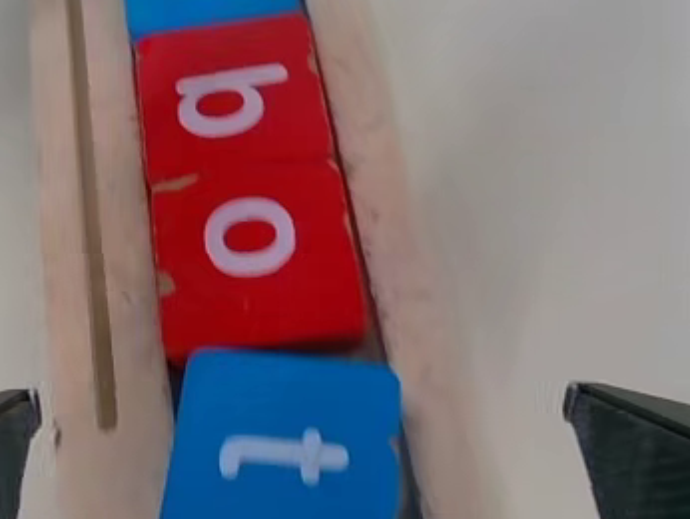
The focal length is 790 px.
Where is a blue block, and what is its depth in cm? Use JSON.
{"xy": [282, 490], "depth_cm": 9.7}
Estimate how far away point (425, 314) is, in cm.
12.1
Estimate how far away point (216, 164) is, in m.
0.121
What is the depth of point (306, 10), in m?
0.136
